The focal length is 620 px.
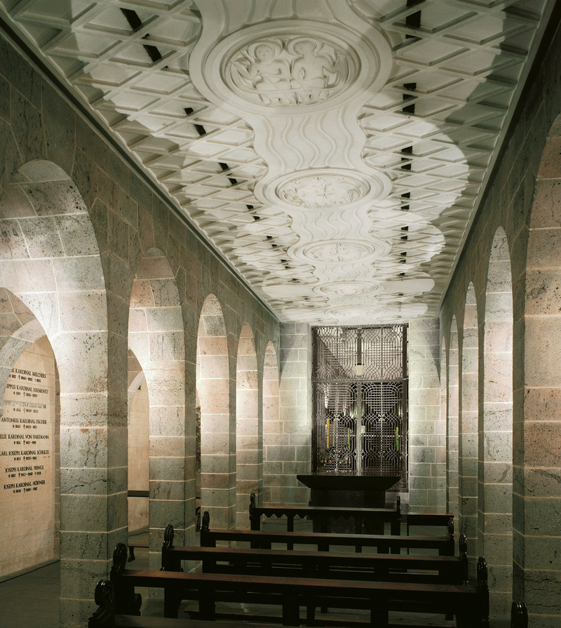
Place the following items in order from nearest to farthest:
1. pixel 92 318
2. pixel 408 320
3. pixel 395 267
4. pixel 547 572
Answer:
pixel 547 572, pixel 92 318, pixel 395 267, pixel 408 320

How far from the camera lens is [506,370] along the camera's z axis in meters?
6.11

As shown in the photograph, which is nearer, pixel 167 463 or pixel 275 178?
pixel 275 178

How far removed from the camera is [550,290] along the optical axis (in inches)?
160

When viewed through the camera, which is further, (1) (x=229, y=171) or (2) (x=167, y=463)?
(2) (x=167, y=463)

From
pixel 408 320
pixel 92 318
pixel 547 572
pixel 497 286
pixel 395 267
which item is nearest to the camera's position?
pixel 547 572

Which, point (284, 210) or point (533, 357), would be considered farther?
point (284, 210)

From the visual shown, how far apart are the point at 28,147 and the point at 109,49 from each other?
30.5 inches

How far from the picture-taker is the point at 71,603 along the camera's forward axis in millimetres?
4625

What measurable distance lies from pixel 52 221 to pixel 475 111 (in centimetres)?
319

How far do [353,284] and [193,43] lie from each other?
635cm

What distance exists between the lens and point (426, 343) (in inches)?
504

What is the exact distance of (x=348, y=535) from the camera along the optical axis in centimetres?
590

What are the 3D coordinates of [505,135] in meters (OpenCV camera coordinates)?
(1.69, -1.35, 4.69)

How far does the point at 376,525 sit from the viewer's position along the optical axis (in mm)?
8891

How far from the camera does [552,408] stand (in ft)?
13.3

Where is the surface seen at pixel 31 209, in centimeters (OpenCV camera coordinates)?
(-186, -78, 467)

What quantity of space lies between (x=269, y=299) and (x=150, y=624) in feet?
25.1

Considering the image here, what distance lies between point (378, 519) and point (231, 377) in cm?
284

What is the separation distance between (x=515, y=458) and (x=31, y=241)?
3.97 meters

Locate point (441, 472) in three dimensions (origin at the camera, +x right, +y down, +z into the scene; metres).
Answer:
(3.23, 3.18, 12.48)

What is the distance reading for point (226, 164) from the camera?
538 cm

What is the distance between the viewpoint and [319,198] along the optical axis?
5.93m
